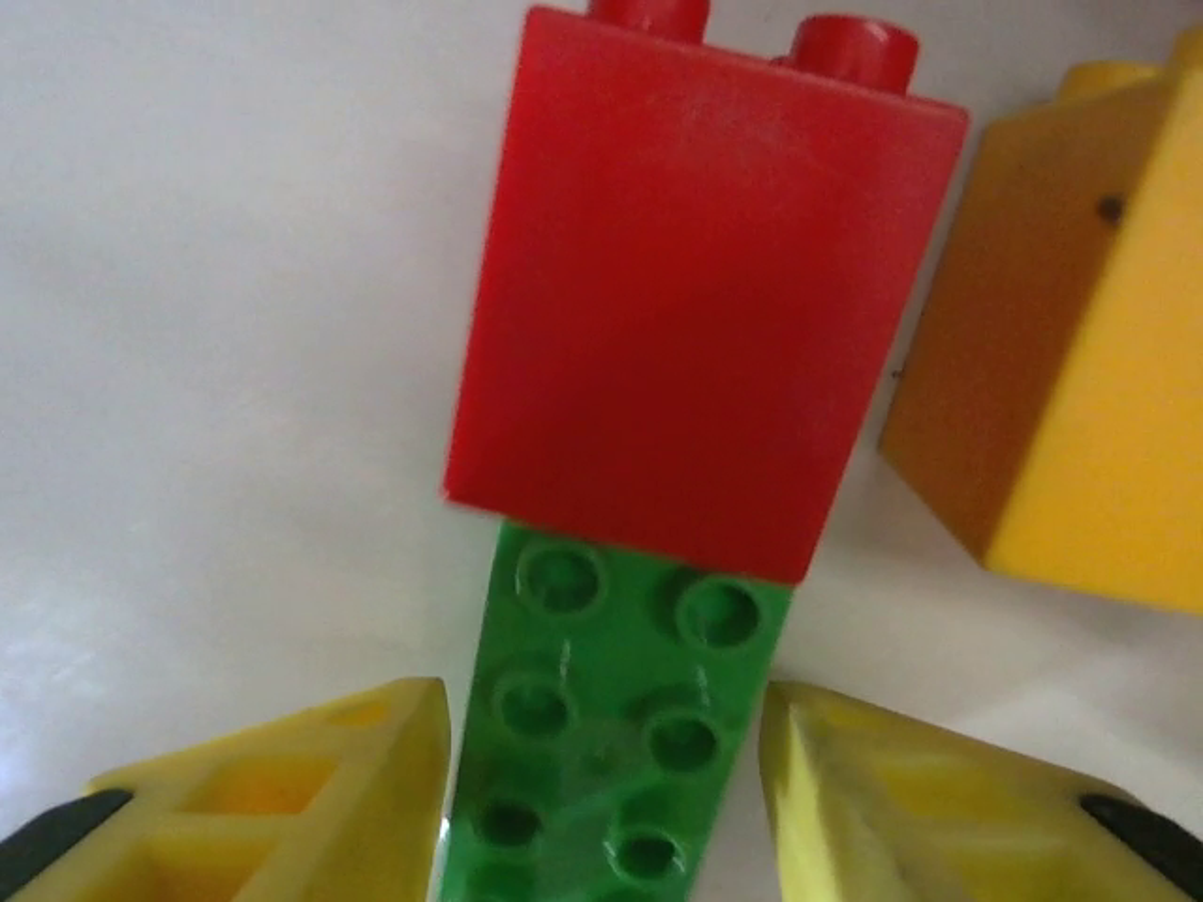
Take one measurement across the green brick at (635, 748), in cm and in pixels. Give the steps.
Real size ≈ 2.9 cm
Endpoints: (467, 710), (731, 770)
Apparent size = √((731 − 467)² + (770 − 710)²) = 271 px
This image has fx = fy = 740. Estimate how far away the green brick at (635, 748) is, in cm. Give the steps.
Distance from the camera = focal length × real size ÷ apparent size = 740 × 2.9 ÷ 271 = 7.9 cm
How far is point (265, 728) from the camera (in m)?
0.076
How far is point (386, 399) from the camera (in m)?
0.093
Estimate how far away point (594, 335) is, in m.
0.056
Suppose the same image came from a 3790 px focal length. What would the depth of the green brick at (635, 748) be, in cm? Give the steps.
Distance from the camera = focal length × real size ÷ apparent size = 3790 × 2.9 ÷ 271 = 40.6 cm
